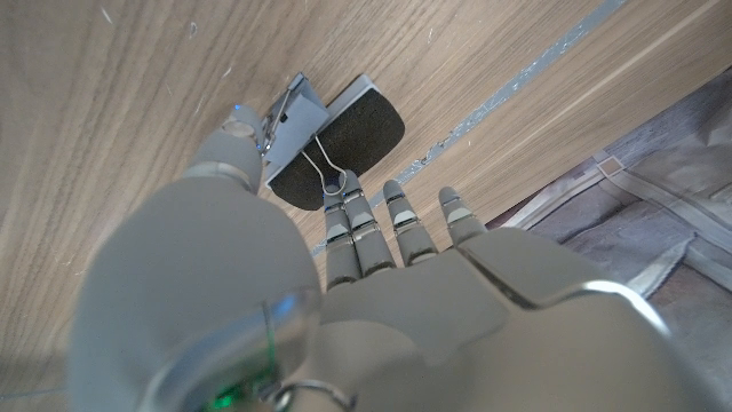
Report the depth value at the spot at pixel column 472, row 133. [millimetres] 270
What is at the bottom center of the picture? It is a grey robotic hand with jointed fingers.
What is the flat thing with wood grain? A wooden tabletop
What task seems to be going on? The robot seems to be gripping or squeezing a binder clip by its wire handles.
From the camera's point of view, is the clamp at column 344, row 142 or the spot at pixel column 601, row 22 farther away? spot at pixel column 601, row 22
